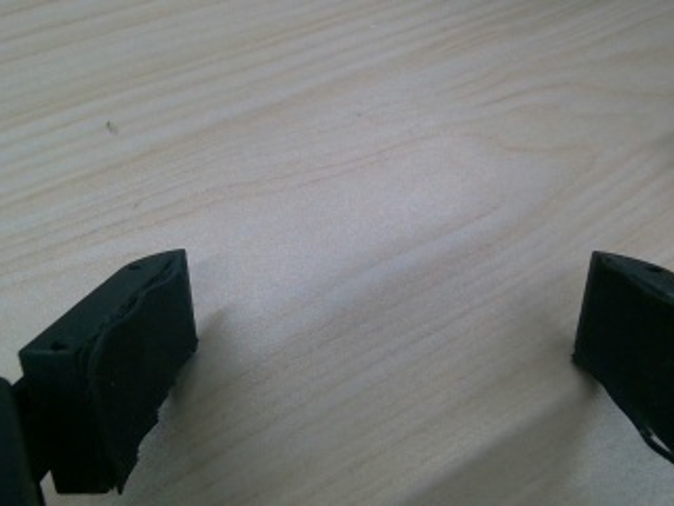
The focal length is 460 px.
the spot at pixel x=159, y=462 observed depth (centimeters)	9.0
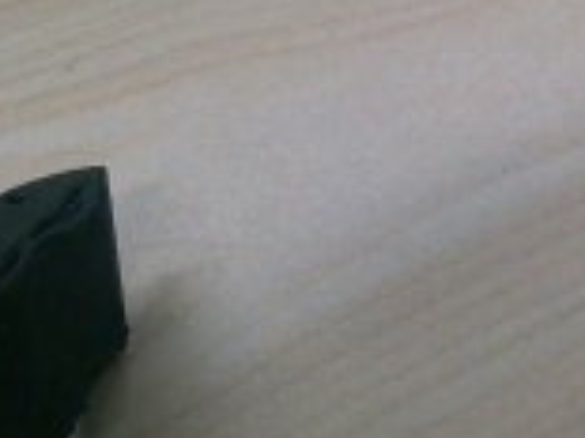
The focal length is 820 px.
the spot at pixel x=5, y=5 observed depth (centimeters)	12.9
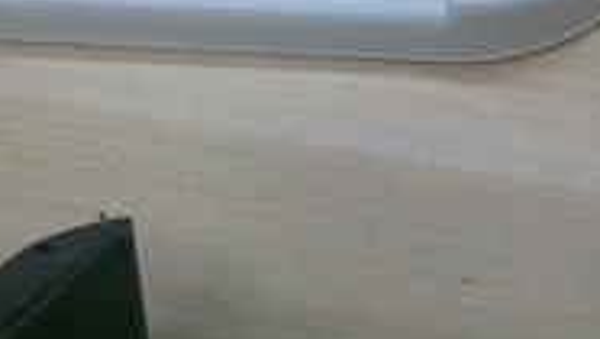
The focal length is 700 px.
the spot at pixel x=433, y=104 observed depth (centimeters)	11.6
